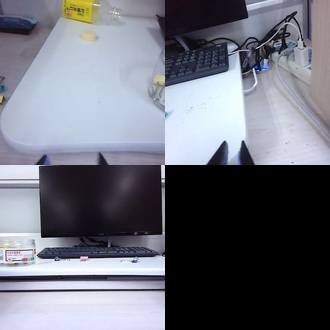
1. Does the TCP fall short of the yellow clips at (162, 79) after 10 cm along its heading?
Yes.
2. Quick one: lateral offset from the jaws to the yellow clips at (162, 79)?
9.9 cm right.
